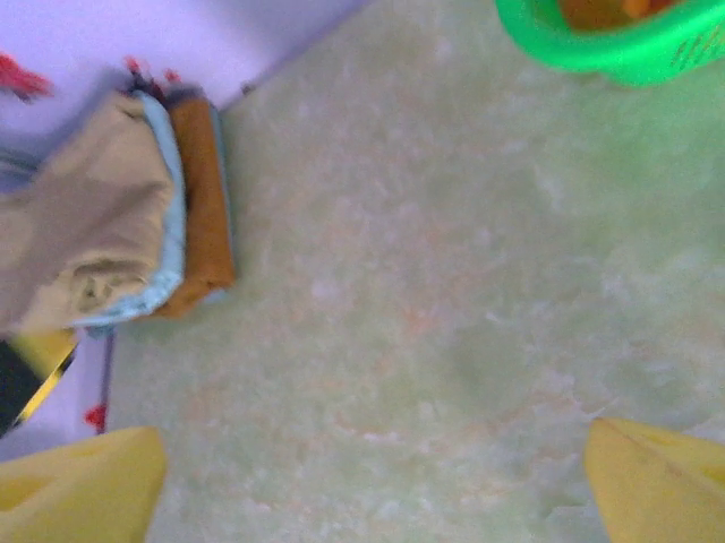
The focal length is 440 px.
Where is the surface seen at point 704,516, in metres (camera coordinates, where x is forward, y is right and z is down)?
(0.064, 0.049, 0.036)

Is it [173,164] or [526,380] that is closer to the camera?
[526,380]

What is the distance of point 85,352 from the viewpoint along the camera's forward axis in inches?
29.84

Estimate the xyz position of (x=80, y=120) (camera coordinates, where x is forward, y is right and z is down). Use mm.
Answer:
(652, -425, -227)

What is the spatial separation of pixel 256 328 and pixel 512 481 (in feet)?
1.00

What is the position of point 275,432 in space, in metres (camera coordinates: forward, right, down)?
(0.436, -0.089, 0.159)

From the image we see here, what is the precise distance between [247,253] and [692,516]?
1.646 feet

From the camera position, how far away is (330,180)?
45.7cm

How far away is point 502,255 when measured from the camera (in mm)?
321

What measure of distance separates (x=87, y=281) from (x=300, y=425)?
29.8 centimetres

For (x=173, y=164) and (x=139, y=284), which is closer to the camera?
(x=139, y=284)

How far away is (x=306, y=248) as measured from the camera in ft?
1.51

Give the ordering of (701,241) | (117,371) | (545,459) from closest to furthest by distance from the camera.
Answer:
(701,241) → (545,459) → (117,371)

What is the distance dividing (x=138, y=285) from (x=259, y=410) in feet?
0.61

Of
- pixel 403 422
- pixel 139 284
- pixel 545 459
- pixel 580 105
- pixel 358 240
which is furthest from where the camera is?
pixel 139 284

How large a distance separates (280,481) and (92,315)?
33.2cm

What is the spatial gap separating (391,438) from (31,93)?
0.66 meters

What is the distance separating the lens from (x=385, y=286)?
15.11 inches

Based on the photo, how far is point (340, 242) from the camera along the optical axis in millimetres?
431

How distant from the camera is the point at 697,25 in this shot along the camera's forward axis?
0.19 meters

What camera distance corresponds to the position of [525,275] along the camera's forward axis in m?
0.31

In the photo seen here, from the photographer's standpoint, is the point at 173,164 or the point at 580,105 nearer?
the point at 580,105

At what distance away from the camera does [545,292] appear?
0.30 m
